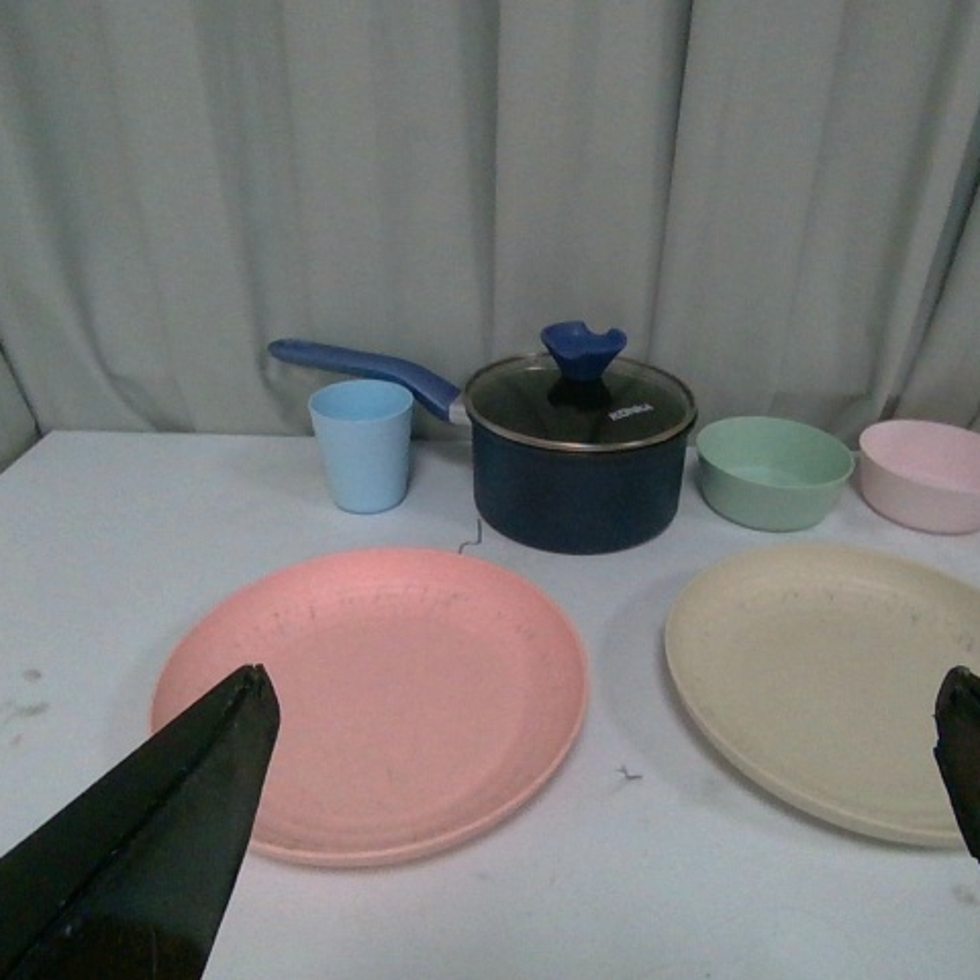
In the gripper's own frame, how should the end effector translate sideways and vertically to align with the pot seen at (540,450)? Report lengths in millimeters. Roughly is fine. right 9 / down 170
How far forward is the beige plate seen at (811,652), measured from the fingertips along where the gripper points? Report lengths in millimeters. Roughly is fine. 299
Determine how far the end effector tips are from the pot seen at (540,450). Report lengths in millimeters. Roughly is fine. 440
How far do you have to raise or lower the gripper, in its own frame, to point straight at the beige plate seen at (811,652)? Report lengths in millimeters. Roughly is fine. down 252
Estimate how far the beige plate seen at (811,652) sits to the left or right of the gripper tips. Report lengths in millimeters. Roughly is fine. right 170
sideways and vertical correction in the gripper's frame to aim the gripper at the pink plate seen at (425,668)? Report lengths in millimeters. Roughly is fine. left 59 / down 249
